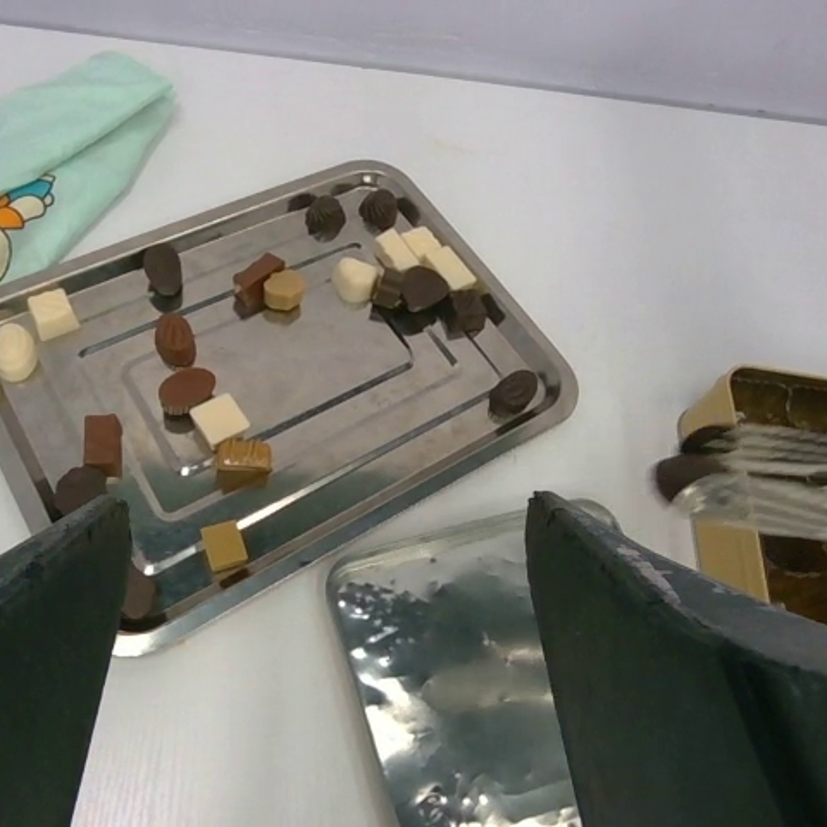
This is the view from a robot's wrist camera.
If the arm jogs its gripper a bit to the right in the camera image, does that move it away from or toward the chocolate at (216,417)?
Away from.
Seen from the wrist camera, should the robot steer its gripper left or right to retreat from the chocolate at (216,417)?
Right.
